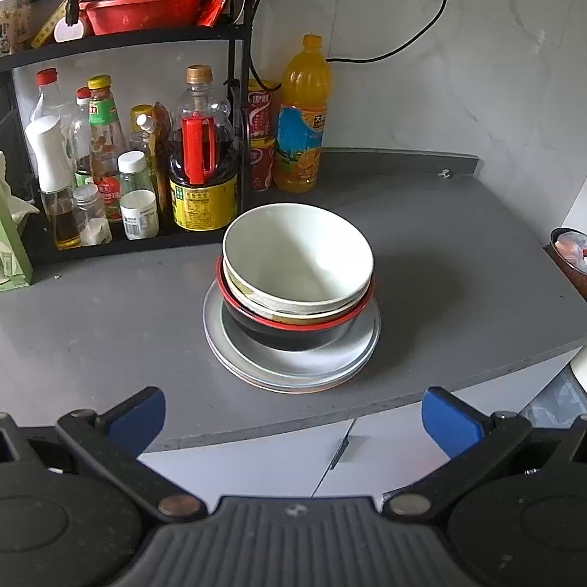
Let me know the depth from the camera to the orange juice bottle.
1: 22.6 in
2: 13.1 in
1
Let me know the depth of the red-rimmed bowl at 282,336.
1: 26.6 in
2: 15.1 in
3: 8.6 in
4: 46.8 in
2
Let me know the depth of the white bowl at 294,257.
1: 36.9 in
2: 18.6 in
2
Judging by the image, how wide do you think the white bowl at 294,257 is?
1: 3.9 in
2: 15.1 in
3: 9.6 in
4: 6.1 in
4
